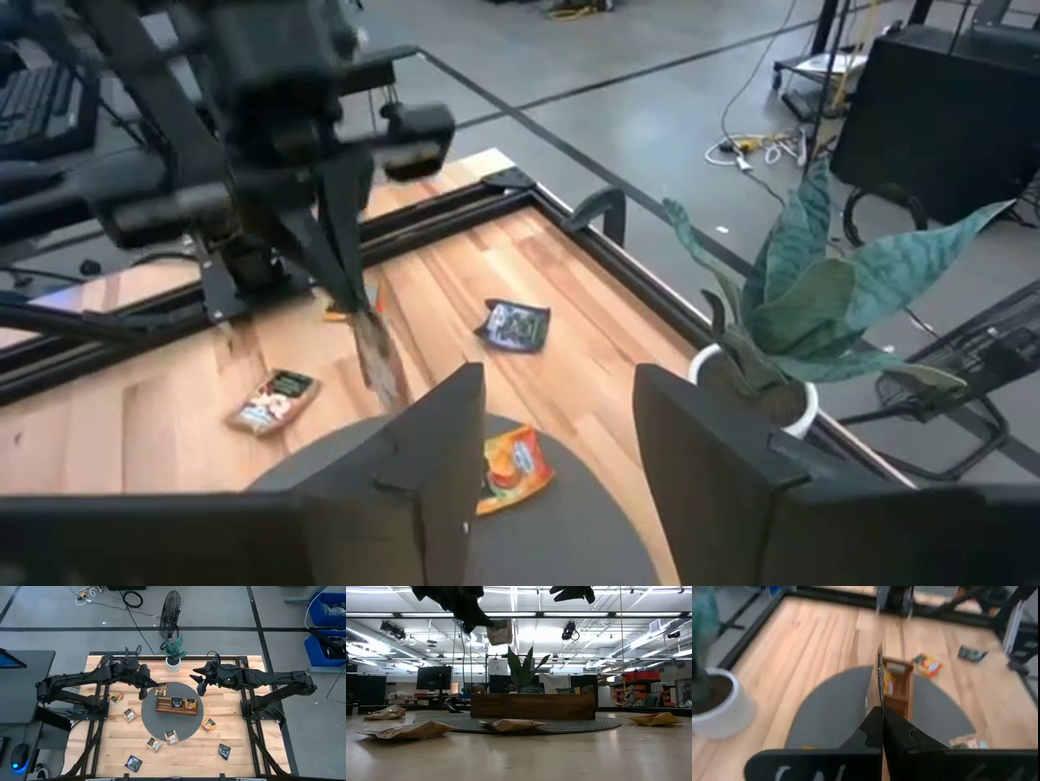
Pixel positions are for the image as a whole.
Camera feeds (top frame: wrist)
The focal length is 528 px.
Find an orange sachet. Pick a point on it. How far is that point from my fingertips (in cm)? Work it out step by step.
Where the fingertips would meet: pixel (565, 387), depth ≈ 10.9 cm
Orange sachet: pixel (512, 463), depth ≈ 44.0 cm
Forward = object depth − fingertip depth = 44.0 − 10.9 = 33.1 cm
Right of the fingertips ≈ -1.3 cm
Down from the fingertips ≈ 12.2 cm
Straight-line distance = √(forward² + right² + down²) = √(33.1² + (-1.3)² + 12.2²) = 35.3 cm
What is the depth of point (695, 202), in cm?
224.2
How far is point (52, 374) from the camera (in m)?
0.543
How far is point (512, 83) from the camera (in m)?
3.342
